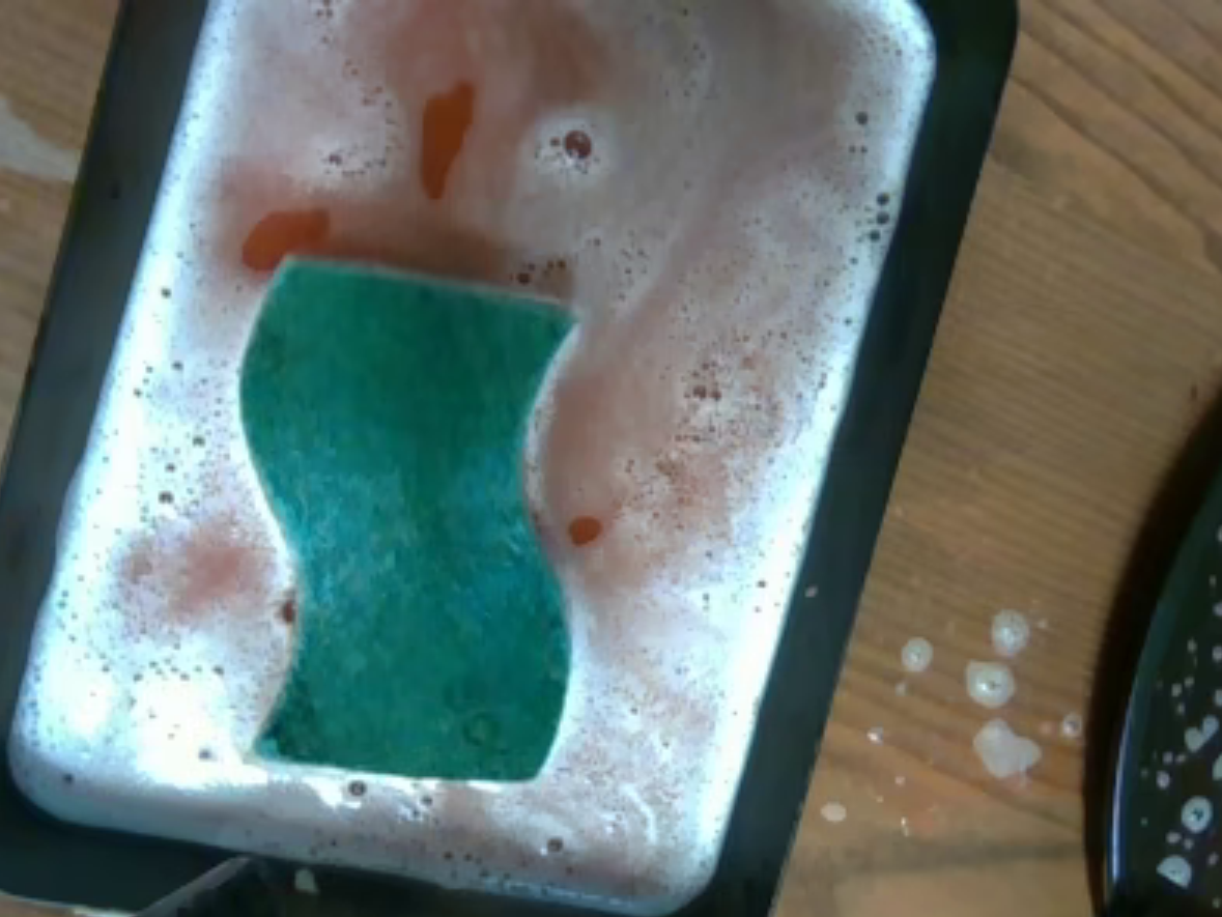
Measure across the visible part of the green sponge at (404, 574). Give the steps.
True span ≈ 11.2 cm
Edges: (403, 774), (407, 274)
Span in pixels = √((407 - 403)² + (774 - 274)²) = 500 px
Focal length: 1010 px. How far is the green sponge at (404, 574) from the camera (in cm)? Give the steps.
Distance = focal length · true span / span in pixels = 1010 · 11.2 / 500 = 22.6 cm
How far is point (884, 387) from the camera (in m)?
0.268
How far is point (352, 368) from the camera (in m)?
0.221
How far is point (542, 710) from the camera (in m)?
0.239
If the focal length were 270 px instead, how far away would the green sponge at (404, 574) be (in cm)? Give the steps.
Distance = focal length · true span / span in pixels = 270 · 11.2 / 500 = 6.0 cm
